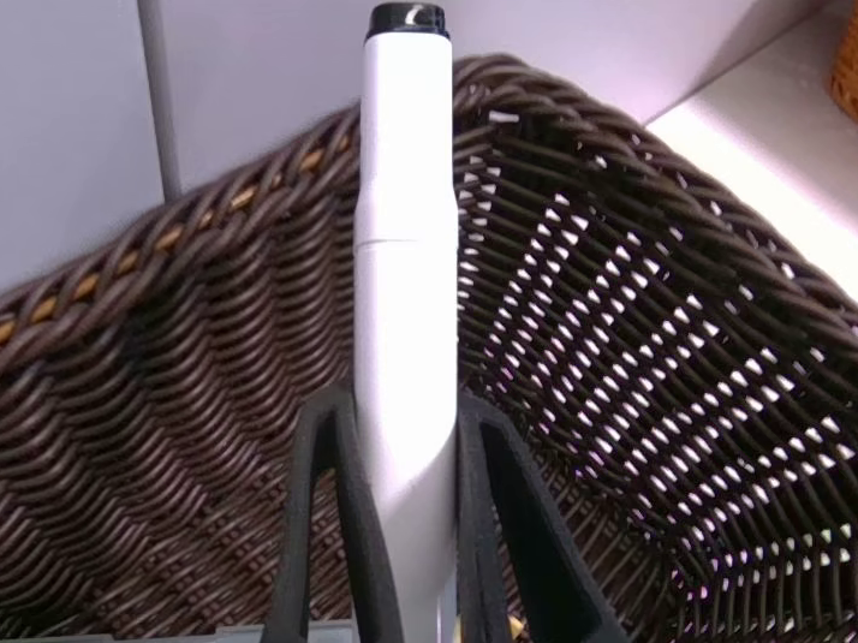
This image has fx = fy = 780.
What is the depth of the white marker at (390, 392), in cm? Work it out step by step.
True span ≈ 2.1 cm
Endpoints: (355, 392), (456, 392)
Span in the image = 456 - 355 = 101 px
Distance from the camera = focal length * true span / span in the image = 780 * 2.1 / 101 = 16.2 cm
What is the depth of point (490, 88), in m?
0.212
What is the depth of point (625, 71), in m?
0.305
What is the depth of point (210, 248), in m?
0.180
